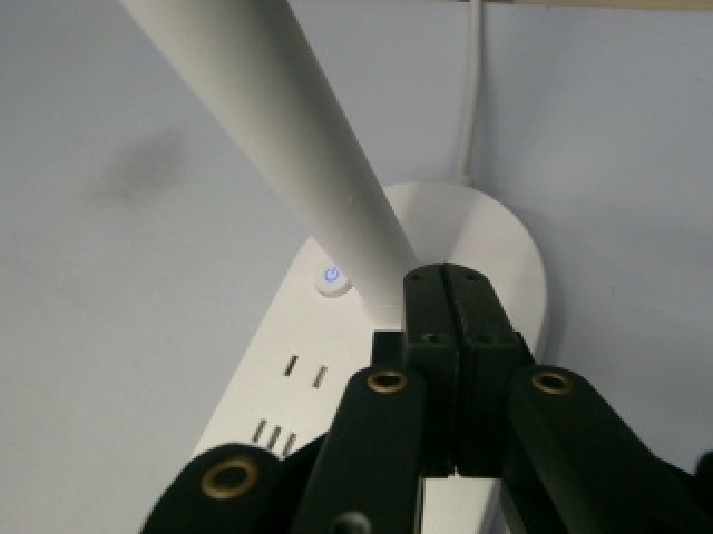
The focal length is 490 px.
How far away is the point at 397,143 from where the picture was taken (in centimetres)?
23.8

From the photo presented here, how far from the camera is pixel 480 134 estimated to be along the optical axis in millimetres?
223

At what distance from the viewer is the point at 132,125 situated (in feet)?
1.070

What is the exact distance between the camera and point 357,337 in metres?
0.166

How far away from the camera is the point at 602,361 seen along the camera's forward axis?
0.162m

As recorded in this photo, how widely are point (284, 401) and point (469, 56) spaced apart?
0.194 metres

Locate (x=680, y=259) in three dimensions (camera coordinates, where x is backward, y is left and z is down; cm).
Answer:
(-16.7, -11.7, -0.3)

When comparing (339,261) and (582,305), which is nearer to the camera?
(339,261)

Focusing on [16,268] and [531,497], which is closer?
[531,497]

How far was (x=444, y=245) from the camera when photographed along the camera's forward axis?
0.561 feet

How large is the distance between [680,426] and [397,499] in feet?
0.457

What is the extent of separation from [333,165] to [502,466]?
6.4 cm

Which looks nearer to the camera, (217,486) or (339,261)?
(217,486)

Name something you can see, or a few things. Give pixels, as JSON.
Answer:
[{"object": "power button", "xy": [333, 277]}]

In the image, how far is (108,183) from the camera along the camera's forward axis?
30.8cm

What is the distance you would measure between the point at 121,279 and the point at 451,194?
18.4 centimetres

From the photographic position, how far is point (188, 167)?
11.29 inches

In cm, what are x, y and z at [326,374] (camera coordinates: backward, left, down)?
(-16.4, 1.0, 3.6)
